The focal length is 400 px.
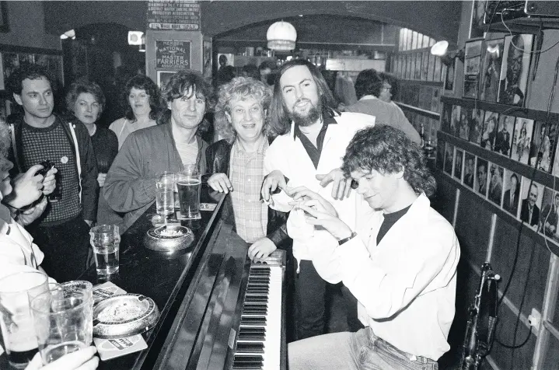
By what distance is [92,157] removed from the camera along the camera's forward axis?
10.9ft

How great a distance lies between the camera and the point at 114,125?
14.0ft

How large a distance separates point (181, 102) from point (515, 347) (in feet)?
9.55

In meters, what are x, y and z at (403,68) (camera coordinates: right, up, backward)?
(2.60, 2.44, -8.42)

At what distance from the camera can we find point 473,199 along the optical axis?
376 centimetres

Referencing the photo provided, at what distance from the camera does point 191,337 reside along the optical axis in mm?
1325

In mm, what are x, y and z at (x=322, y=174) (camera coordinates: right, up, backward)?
(256, 63, -2418)

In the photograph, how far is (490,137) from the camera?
3.41 meters

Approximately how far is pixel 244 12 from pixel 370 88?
2.60 metres

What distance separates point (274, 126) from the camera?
8.89ft

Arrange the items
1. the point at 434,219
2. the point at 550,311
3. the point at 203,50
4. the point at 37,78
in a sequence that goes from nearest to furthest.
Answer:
the point at 434,219, the point at 550,311, the point at 37,78, the point at 203,50

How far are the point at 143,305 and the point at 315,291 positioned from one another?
165cm

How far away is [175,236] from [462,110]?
3443 mm

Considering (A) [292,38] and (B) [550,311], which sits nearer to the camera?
(B) [550,311]

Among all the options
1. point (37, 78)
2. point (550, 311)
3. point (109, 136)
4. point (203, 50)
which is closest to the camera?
point (550, 311)

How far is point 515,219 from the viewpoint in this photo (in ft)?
9.75

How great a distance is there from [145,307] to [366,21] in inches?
377

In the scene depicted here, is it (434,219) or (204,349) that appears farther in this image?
(434,219)

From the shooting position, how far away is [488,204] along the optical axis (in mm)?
3438

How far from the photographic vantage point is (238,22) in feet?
20.4

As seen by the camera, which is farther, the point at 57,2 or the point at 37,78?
the point at 57,2

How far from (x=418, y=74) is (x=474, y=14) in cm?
333

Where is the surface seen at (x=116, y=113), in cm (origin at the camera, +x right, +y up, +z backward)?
(-356, 157, -881)
